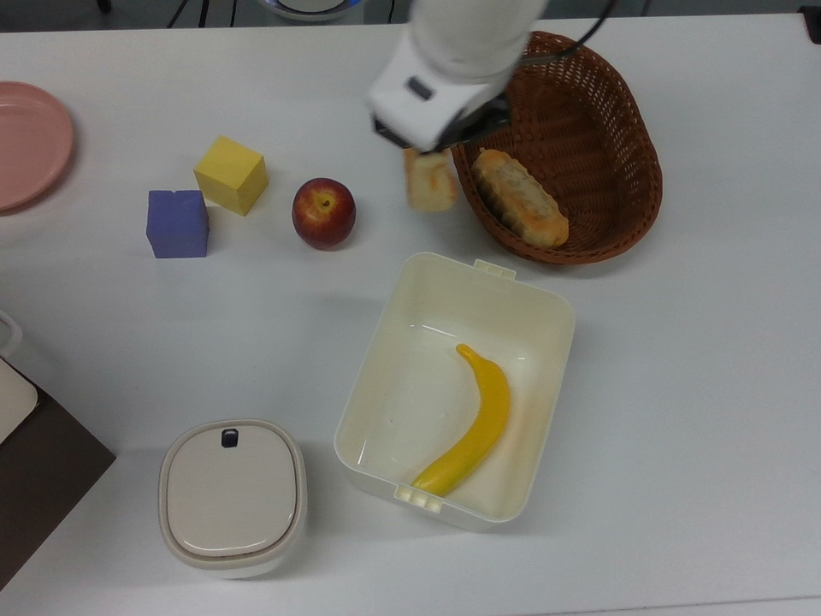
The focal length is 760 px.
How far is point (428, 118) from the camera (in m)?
0.562
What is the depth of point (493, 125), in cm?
70.5
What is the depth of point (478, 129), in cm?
71.7
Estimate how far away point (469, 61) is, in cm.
53.6
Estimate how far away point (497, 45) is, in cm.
51.9
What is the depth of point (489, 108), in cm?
67.9
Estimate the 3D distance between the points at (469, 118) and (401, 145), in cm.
10.8
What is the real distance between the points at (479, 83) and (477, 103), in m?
0.026
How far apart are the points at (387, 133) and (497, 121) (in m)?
0.101
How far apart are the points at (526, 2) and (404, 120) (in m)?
0.127
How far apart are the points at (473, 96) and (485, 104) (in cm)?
6.7
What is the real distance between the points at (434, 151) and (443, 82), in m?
0.210
